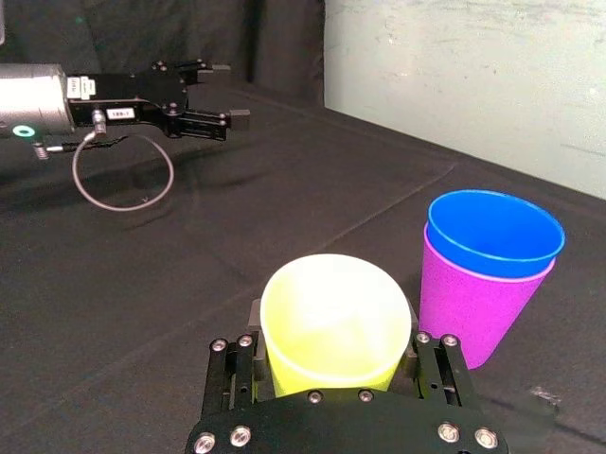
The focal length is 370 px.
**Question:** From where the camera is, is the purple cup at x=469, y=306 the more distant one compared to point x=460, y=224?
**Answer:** no

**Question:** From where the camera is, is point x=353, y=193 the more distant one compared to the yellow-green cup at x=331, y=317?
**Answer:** yes

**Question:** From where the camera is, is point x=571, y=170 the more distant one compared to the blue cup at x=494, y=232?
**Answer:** yes

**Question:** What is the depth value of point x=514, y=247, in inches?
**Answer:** 8.2 inches

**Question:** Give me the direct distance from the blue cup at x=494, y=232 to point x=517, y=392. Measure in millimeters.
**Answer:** 92 millimeters

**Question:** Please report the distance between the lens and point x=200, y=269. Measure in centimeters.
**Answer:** 30.2 centimeters

